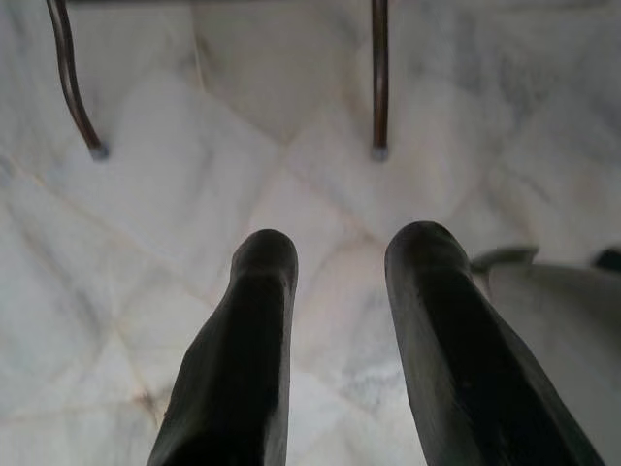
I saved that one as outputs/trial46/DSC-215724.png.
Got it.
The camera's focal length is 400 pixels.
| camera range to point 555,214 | 0.58 m. |
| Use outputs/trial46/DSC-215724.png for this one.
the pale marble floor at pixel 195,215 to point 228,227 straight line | 0.06 m. |
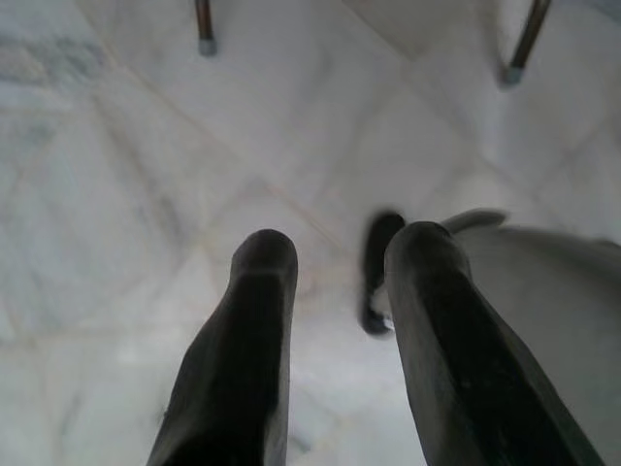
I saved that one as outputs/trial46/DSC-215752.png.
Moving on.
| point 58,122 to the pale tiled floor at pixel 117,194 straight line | 0.14 m. |
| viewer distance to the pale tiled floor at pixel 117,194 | 0.63 m. |
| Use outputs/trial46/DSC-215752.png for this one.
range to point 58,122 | 0.63 m. |
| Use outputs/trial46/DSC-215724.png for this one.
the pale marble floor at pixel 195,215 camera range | 0.64 m. |
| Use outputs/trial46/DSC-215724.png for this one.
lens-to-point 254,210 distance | 0.63 m. |
